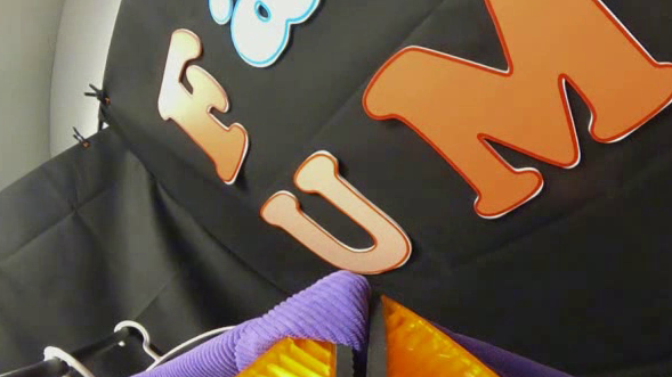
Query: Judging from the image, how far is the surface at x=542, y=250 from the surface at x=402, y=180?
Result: I'd say 26.8 centimeters.
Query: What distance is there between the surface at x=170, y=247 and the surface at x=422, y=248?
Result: About 83.7 centimeters apart.
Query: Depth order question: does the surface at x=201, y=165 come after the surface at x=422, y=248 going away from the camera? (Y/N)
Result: Y.
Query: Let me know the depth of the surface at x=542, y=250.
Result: 51.8 centimeters, roughly.
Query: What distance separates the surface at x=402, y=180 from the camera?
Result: I'd say 56.3 centimeters.
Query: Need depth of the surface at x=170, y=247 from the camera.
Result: That's 109.3 centimeters.
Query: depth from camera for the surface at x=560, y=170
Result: Maybe 43.1 centimeters.
